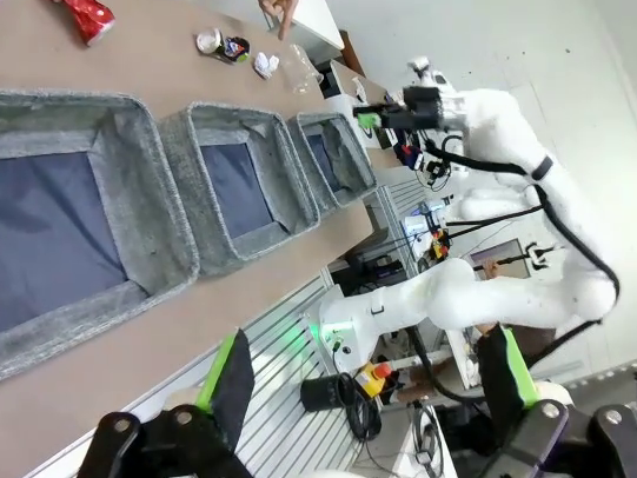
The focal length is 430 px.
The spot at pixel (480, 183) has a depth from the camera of 2027 millimetres.
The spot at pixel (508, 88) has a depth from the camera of 3139 millimetres.
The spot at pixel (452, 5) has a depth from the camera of 3148 millimetres.
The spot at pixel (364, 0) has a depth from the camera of 3143 millimetres.
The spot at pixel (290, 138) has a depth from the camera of 763 millimetres.
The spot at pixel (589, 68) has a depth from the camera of 2781 millimetres.
